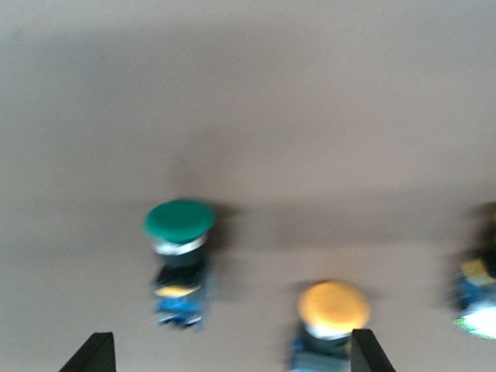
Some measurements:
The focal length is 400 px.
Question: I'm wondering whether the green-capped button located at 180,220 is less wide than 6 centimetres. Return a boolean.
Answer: true

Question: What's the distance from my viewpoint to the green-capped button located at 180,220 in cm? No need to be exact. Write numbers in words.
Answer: twenty-three centimetres

